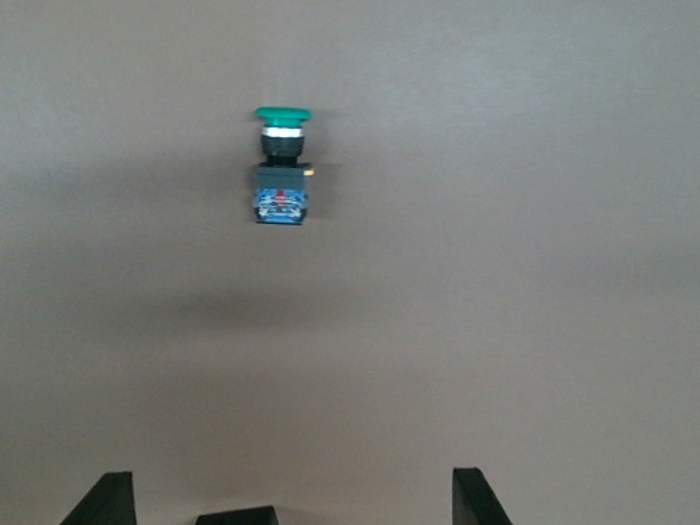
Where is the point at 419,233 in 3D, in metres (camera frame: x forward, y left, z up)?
(0.401, -0.050, 0.021)

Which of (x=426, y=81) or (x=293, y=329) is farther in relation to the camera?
(x=293, y=329)

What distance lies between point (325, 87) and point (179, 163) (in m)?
0.117

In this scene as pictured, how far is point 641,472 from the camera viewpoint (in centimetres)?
45.0

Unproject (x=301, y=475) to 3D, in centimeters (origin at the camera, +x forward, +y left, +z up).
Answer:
(45.4, 4.1, -18.2)

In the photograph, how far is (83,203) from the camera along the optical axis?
398 millimetres

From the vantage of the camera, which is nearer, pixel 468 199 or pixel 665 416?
pixel 468 199

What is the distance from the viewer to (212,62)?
37.3cm

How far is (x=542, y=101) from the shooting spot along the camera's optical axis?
0.378 m

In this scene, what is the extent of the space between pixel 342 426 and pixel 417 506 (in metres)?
0.101

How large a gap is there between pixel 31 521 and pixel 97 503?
451 millimetres

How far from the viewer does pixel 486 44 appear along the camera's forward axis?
1.209 ft

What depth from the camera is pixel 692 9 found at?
36.3 cm

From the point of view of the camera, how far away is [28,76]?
0.375 m

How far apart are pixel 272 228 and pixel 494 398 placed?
22.1cm

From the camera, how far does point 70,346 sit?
42.7cm

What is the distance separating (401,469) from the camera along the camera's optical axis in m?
0.452

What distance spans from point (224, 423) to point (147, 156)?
22.2 cm

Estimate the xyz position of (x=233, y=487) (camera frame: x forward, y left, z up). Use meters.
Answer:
(0.459, 0.102, -0.196)

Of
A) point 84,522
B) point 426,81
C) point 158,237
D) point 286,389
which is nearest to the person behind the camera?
point 84,522

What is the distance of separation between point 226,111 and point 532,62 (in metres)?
0.211

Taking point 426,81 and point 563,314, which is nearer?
point 426,81

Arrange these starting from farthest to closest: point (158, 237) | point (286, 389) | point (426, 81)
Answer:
point (286, 389)
point (158, 237)
point (426, 81)
